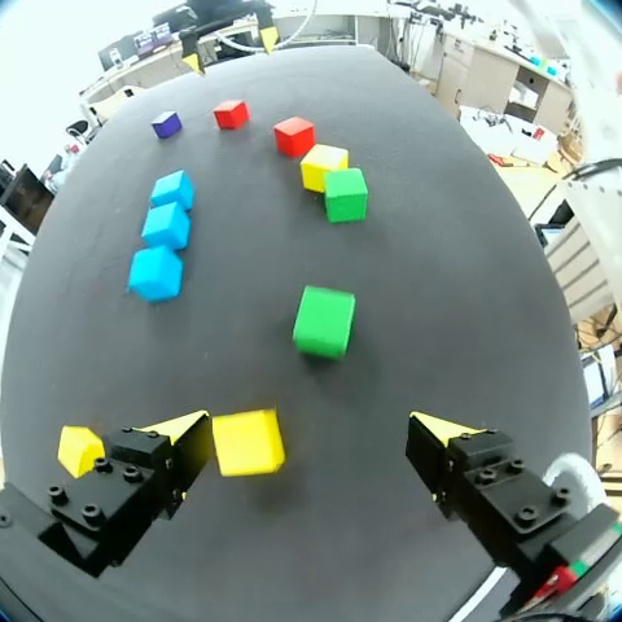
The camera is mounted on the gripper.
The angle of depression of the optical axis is 68°.
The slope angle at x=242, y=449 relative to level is 2°.
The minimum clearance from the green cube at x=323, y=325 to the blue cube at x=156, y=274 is 4.0 in.
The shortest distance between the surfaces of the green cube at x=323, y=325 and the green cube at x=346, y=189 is 2.8 in.
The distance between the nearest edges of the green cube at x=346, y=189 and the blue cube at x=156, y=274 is 4.7 in.
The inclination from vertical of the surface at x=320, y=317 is 90°.
